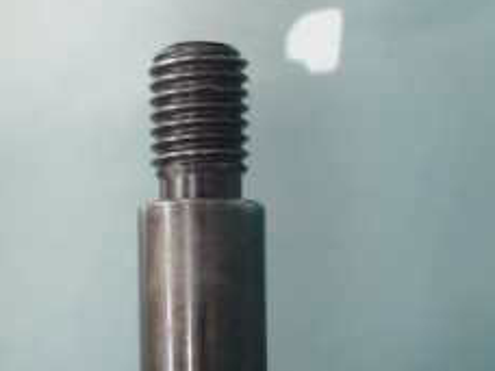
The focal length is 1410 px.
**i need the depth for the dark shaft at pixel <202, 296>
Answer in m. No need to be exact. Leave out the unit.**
0.16

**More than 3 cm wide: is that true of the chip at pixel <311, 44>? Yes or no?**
No

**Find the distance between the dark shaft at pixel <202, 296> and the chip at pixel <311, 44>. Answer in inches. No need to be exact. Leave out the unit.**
6

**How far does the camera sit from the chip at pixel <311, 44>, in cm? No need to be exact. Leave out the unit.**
29

